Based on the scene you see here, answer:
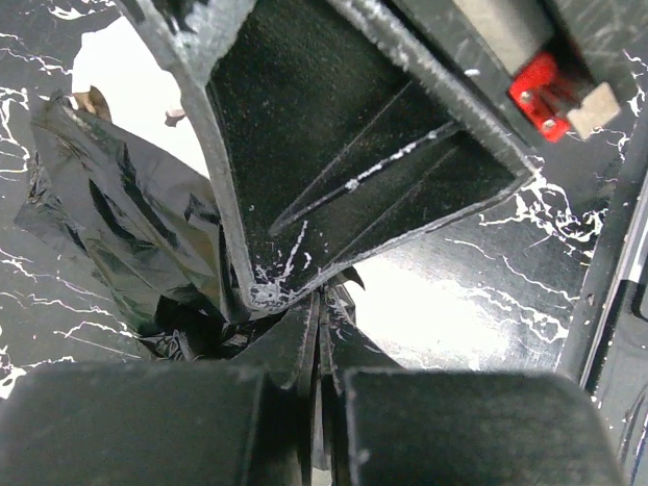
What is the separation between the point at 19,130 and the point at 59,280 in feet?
0.474

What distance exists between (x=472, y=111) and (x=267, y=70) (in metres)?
0.032

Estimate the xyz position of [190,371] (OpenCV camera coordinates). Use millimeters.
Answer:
(-11, 11, 34)

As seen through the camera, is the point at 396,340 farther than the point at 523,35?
Yes

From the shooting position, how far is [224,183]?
0.253 ft

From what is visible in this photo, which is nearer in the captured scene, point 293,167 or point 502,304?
point 293,167

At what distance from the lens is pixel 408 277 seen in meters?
0.388

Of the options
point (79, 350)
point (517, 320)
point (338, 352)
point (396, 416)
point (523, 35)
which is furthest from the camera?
point (517, 320)

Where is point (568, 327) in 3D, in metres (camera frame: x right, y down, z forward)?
(0.242, 0.084, 0.398)

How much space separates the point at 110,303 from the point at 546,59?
383 mm

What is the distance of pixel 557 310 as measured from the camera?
39.9cm

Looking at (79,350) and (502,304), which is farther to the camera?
(502,304)

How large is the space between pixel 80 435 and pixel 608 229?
1.627ft

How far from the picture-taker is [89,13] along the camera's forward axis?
38.6cm

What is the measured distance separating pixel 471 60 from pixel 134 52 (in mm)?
293

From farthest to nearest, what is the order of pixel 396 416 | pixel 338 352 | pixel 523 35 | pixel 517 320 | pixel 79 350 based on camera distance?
pixel 517 320 > pixel 79 350 > pixel 338 352 > pixel 523 35 > pixel 396 416

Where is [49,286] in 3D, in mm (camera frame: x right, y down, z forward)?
(-245, 39, 359)

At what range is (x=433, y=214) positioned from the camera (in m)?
0.090

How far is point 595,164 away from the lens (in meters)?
0.418

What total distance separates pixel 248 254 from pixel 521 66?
6.5cm

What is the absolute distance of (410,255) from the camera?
0.390 m

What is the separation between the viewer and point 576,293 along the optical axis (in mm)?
403

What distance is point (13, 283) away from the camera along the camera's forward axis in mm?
356
